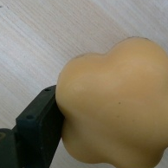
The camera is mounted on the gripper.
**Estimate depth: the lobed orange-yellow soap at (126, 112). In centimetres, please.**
Somewhere near 7.0 cm.

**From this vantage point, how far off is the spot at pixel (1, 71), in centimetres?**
The spot at pixel (1, 71) sits about 15.5 cm away.

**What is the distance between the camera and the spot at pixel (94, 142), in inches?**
Roughly 3.2 in.

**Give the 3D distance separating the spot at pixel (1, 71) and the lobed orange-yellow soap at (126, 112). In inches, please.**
They're about 4.6 in apart.

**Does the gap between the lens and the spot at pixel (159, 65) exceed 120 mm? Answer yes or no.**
no

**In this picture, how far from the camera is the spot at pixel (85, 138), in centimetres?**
It's 8.2 cm away.

